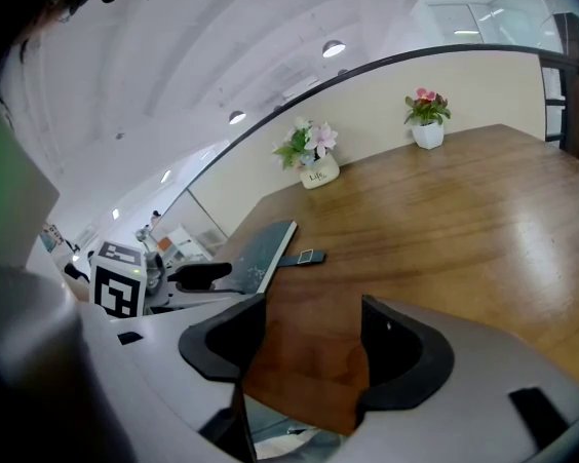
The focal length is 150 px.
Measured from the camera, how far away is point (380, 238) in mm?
191

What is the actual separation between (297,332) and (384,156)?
47.7 cm

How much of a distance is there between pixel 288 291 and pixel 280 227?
0.159 meters

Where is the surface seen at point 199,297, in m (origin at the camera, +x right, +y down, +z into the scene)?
(-0.109, 0.079, 0.172)

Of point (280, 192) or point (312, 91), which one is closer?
point (312, 91)

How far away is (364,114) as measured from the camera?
35.1cm

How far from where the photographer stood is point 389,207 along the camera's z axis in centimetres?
22.2

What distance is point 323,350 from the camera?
13.2 cm

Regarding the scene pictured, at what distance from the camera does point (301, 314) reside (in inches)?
7.03

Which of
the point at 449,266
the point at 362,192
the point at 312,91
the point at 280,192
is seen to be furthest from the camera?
the point at 280,192

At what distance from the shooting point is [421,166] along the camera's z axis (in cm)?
24.5

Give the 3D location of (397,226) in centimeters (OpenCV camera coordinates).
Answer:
(15.3, -0.6, 18.7)

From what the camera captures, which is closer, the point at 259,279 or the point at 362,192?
the point at 259,279

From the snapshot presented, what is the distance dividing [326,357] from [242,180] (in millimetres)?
714

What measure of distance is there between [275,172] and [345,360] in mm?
616

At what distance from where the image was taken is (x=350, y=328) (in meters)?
0.134

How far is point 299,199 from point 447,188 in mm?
365

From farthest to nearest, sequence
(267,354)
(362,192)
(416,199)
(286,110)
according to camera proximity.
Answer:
1. (286,110)
2. (362,192)
3. (416,199)
4. (267,354)

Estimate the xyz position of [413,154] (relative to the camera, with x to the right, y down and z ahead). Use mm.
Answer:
(317, -200, 297)

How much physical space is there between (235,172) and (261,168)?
0.145 meters

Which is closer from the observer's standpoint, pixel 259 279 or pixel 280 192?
pixel 259 279

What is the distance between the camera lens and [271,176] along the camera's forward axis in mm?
621

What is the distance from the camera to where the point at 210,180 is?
765 millimetres
